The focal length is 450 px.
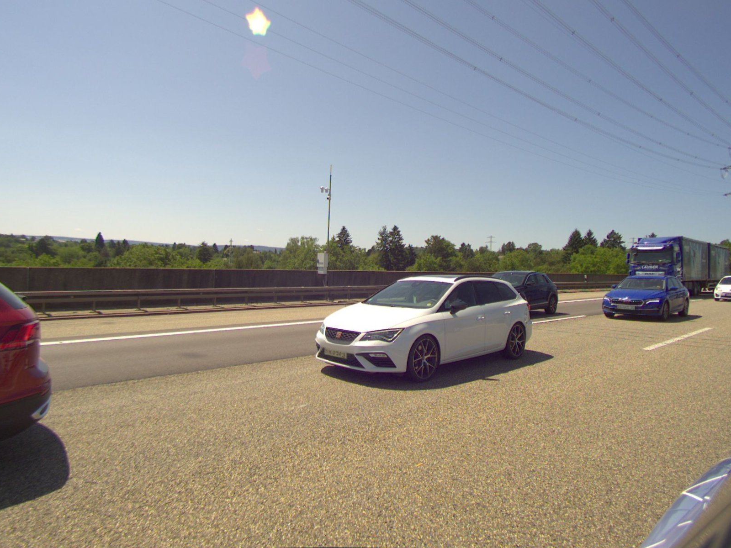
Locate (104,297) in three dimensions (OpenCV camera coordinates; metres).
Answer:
(-7.97, 0.70, 13.31)

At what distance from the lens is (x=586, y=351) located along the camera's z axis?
29.4 ft

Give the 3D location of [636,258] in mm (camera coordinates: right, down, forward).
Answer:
(17877, -1017, 31513)

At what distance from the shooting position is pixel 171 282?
1588cm

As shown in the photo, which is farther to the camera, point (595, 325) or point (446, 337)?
point (595, 325)

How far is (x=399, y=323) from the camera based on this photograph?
241 inches

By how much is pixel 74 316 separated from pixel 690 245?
118ft

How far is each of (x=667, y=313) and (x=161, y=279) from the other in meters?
16.9

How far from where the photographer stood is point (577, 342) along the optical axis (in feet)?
32.7

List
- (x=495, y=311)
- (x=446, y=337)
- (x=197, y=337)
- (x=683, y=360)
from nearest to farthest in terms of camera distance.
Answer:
1. (x=446, y=337)
2. (x=495, y=311)
3. (x=683, y=360)
4. (x=197, y=337)

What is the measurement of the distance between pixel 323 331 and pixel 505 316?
315cm

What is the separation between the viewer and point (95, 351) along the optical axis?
7.67 meters

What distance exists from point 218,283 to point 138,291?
357 centimetres

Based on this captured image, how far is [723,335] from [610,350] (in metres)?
4.59

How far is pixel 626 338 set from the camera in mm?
10910

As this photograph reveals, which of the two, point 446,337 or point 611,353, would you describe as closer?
point 446,337

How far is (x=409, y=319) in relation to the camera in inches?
244

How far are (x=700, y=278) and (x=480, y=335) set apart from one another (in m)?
34.5

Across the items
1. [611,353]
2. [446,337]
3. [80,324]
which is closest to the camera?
[446,337]

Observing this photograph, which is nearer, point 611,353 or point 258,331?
point 611,353

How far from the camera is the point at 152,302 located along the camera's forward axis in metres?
15.4

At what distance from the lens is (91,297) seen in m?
13.0

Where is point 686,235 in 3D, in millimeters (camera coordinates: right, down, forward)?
(20987, -2463, 31432)
